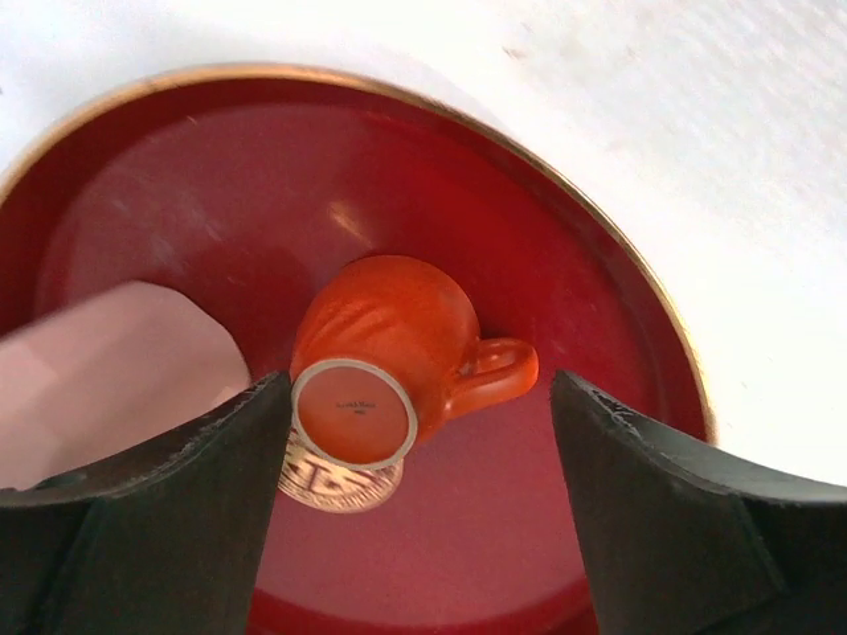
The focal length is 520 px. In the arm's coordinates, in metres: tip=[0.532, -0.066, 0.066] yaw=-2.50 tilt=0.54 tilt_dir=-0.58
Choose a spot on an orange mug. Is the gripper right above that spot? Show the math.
Orange mug: at (391, 338)
Where the gripper would land: (421, 383)
Error right in the image: about -0.010 m
Error up in the image: about 0.012 m
Image right, in the arm's axes = (cos(yaw), sin(yaw)) = (cos(-2.50), sin(-2.50)) = (-0.801, -0.598)
Image up, in the arm's axes = (-sin(yaw), cos(yaw)) = (0.598, -0.801)
Move = error right * image right + error up * image up = -0.010 * (-0.801, -0.598) + 0.012 * (0.598, -0.801) = (0.015, -0.004) m
Goal = tip + move = (0.532, -0.066) + (0.015, -0.004) = (0.547, -0.070) m
Length of the move = sqrt(0.015^2 + (-0.004)^2) = 0.016 m
Lined up (within 0.02 m)? 0.016 < 0.02, so yes
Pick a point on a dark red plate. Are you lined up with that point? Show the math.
Dark red plate: at (159, 199)
Where the gripper would land: (421, 383)
Error right in the image: about -0.109 m
Error up in the image: about 0.044 m
Image right, in the arm's axes = (cos(yaw), sin(yaw)) = (cos(-2.50), sin(-2.50)) = (-0.801, -0.598)
Image up, in the arm's axes = (-sin(yaw), cos(yaw)) = (0.598, -0.801)
Move = error right * image right + error up * image up = -0.109 * (-0.801, -0.598) + 0.044 * (0.598, -0.801) = (0.114, 0.030) m
Goal = tip + move = (0.532, -0.066) + (0.114, 0.030) = (0.646, -0.036) m
Length of the move = sqrt(0.114^2 + 0.030^2) = 0.118 m
Lined up (within 0.02 m)? 0.118 >= 0.02, so no
